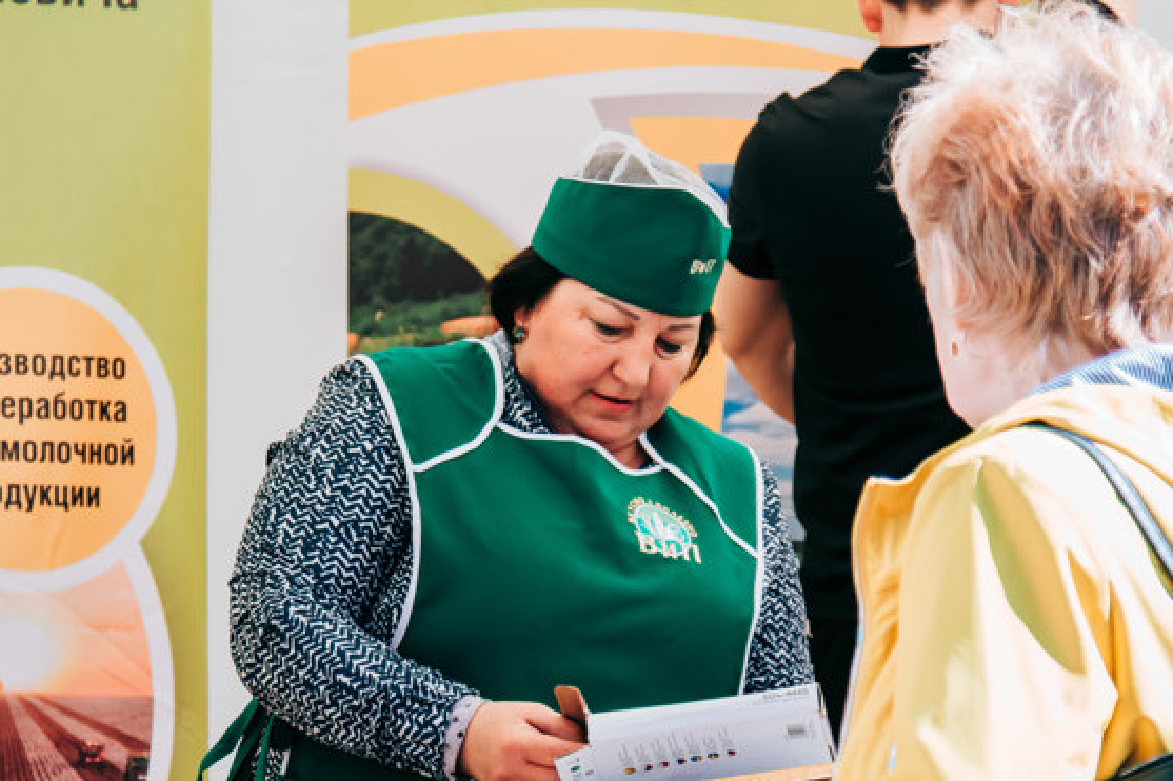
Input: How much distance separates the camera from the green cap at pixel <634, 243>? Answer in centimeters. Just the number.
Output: 300.0
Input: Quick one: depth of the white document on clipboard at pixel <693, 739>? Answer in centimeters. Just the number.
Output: 263.5
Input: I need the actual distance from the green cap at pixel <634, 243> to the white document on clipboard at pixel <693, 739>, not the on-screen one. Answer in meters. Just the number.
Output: 0.622
